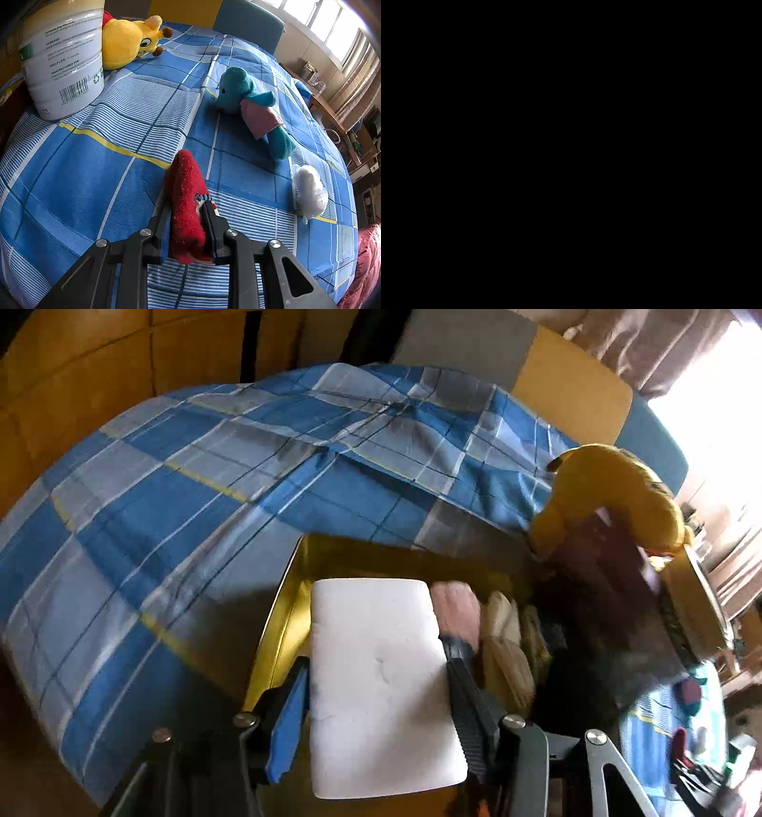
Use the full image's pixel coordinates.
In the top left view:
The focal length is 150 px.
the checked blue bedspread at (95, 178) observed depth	11.7 centimetres
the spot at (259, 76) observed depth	30.0 centimetres
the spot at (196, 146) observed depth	16.4 centimetres
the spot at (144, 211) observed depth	11.6 centimetres
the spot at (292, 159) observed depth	20.2 centimetres
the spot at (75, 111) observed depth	14.5 centimetres
